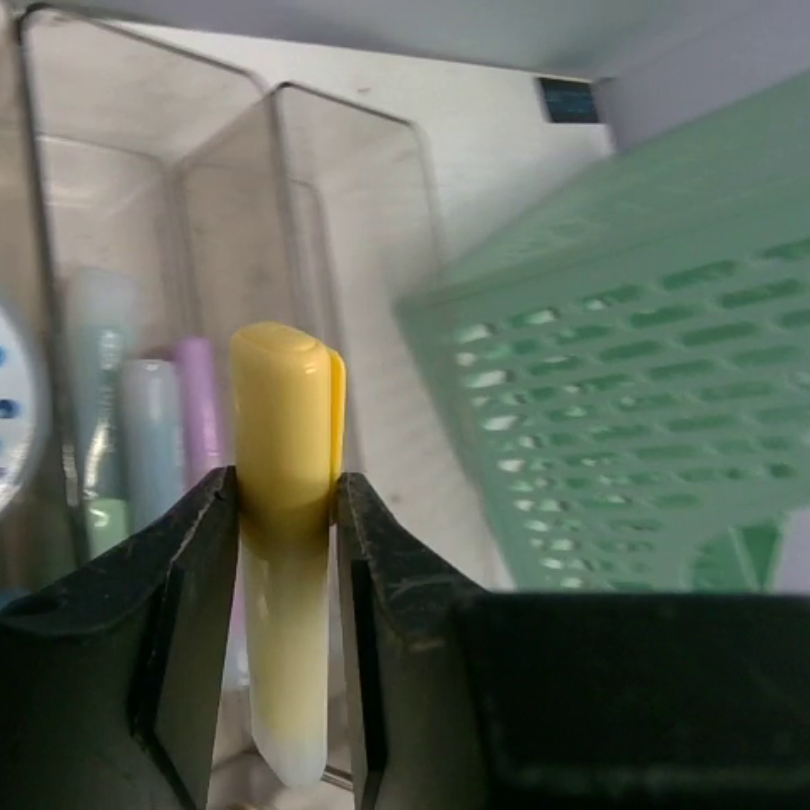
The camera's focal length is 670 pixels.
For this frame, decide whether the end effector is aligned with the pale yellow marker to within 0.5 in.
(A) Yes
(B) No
(B) No
